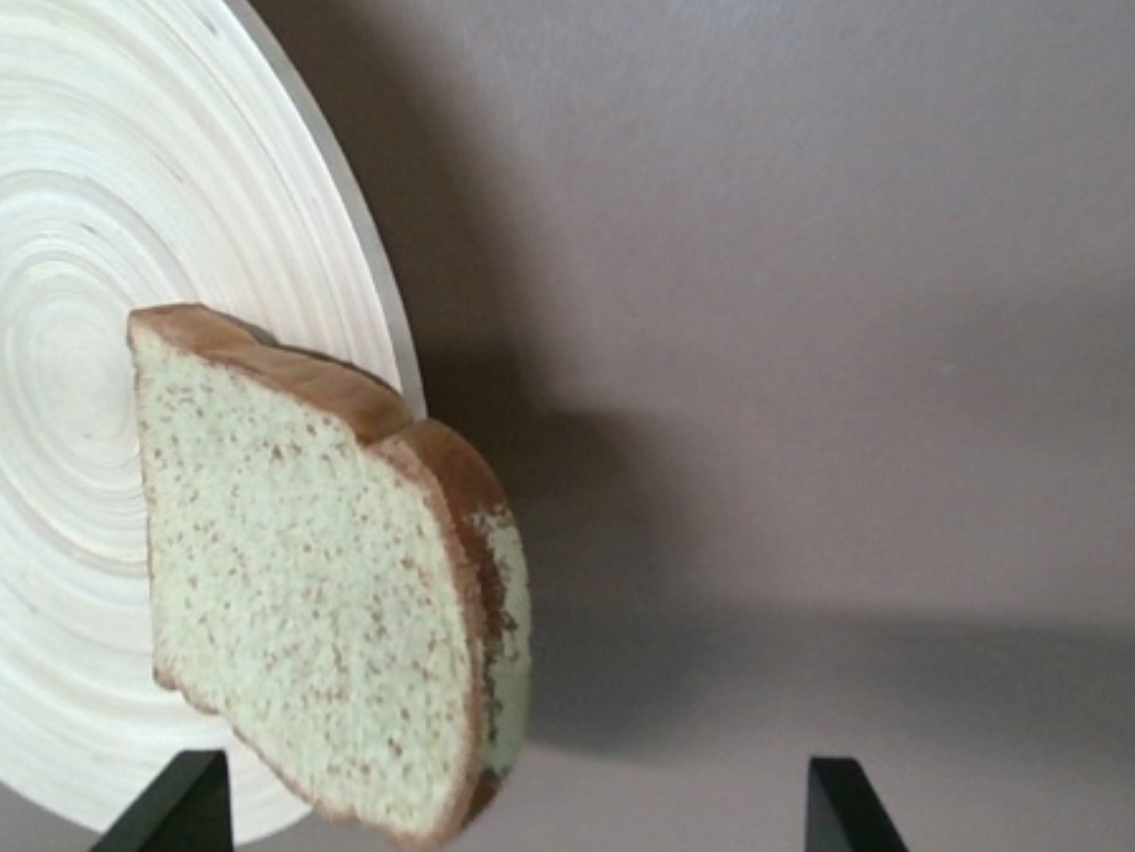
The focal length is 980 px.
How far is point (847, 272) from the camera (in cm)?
20.9
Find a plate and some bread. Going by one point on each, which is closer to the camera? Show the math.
Plate: at (46, 130), depth ≈ 28.2 cm
Bread: at (340, 579), depth ≈ 21.6 cm
Comparison: 21.6 < 28.2
Closer: bread
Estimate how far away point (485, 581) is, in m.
0.189
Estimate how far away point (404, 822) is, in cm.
22.0
